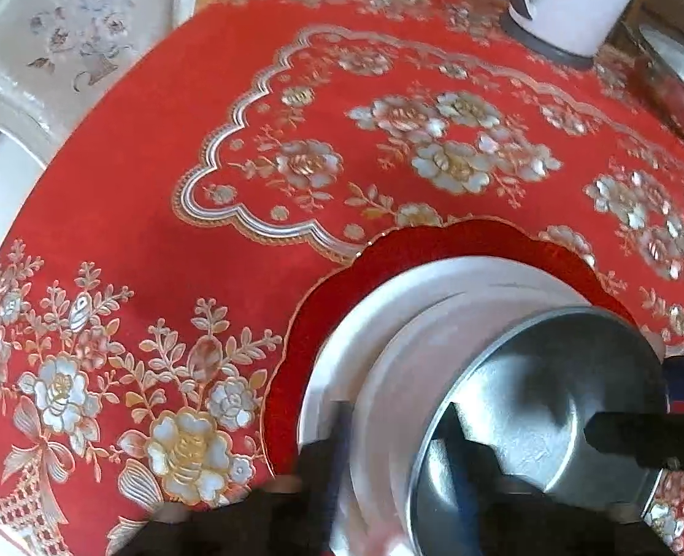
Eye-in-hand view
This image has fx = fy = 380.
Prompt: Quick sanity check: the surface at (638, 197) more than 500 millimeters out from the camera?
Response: No.

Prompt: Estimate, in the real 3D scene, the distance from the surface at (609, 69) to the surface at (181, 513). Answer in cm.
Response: 63 centimeters.

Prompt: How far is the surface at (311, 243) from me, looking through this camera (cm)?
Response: 23 centimeters.

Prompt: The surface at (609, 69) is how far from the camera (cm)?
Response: 38 centimeters.

